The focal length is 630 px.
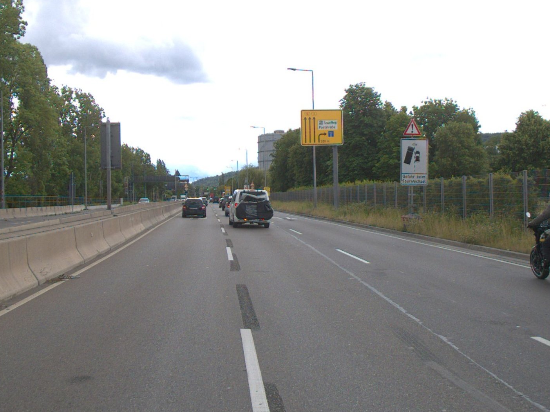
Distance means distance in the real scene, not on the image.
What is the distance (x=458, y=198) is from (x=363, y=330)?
18.7 metres

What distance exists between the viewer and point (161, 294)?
33.2 ft

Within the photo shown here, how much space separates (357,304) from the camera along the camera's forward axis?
30.1 ft

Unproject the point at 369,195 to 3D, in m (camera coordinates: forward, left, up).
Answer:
(40.81, -6.11, 0.63)

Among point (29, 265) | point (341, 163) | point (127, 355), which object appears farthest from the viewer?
point (341, 163)

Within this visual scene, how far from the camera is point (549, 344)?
673 cm

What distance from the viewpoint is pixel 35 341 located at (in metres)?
6.77

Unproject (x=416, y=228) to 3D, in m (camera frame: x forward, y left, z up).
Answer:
(25.09, -5.59, -0.86)

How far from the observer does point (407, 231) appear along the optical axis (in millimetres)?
25988

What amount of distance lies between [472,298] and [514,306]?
0.79 metres

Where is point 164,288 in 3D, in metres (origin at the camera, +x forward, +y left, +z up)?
(10.65, 1.86, -1.32)

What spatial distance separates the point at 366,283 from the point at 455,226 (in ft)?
38.2

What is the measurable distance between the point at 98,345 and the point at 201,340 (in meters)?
1.07

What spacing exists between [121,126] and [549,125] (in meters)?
58.1

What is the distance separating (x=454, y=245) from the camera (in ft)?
64.6

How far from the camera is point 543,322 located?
7.86 m

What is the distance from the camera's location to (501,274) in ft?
42.2

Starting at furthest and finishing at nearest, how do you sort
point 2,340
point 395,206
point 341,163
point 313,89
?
point 341,163, point 313,89, point 395,206, point 2,340

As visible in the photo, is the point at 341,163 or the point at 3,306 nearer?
the point at 3,306

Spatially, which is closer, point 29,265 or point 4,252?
point 4,252

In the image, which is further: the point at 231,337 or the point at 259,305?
the point at 259,305

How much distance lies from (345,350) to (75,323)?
339 cm

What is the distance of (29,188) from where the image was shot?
258 ft
